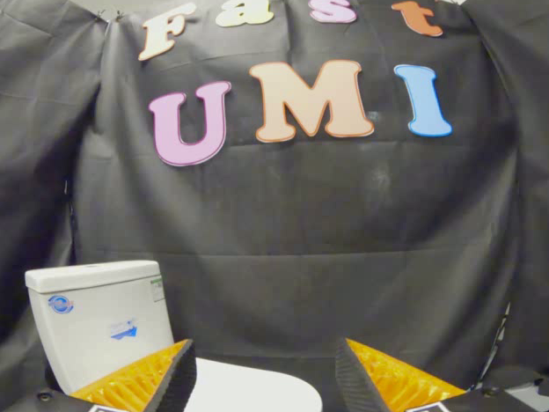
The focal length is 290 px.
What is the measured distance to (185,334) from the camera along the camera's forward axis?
822mm

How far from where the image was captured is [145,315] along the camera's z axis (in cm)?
60.0

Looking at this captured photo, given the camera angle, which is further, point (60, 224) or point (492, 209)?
point (60, 224)

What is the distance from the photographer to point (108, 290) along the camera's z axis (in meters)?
0.525

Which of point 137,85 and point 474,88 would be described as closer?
point 474,88

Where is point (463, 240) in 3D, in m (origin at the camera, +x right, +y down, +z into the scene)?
(0.582, 0.107, 0.746)

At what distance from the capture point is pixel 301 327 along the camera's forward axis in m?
0.768

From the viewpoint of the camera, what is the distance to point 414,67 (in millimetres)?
775

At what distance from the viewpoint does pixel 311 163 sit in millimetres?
808

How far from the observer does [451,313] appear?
27.64 inches

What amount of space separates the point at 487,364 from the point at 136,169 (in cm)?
150.0

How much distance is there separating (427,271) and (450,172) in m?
0.348

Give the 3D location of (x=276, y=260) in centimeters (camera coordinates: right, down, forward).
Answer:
(0.6, 17.6, 80.8)

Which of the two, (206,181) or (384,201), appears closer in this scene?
(384,201)

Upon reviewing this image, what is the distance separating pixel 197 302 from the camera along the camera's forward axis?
82.7 cm

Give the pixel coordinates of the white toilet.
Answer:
(195, 399)

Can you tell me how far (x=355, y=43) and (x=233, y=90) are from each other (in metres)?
0.458

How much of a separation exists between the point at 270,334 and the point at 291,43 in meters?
1.074
